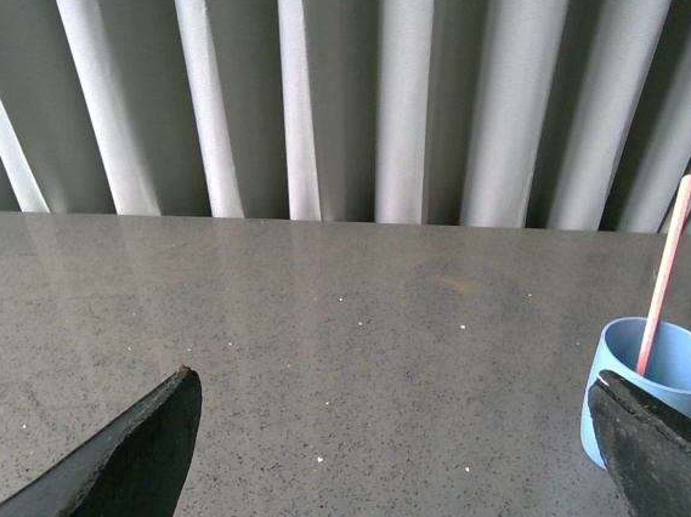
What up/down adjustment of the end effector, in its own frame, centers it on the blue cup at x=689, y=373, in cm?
down: 16.0
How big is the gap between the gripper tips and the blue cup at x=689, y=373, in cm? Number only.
34.4
